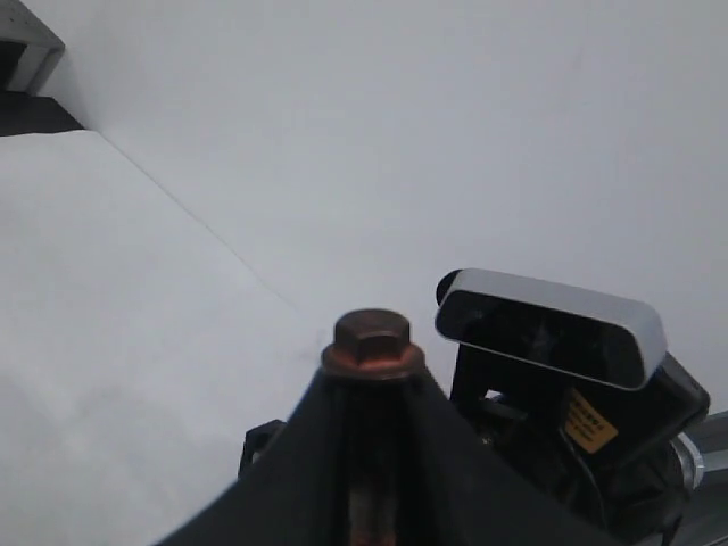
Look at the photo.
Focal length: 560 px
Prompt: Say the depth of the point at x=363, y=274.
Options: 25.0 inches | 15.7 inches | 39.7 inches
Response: 25.0 inches

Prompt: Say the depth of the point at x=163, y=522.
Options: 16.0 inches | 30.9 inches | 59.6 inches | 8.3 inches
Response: 16.0 inches

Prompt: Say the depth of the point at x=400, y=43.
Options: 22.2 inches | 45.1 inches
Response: 22.2 inches

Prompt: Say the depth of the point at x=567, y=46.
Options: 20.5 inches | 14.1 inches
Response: 20.5 inches

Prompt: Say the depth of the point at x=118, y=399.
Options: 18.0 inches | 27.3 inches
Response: 18.0 inches

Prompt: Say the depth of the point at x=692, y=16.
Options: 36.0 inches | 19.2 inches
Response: 19.2 inches

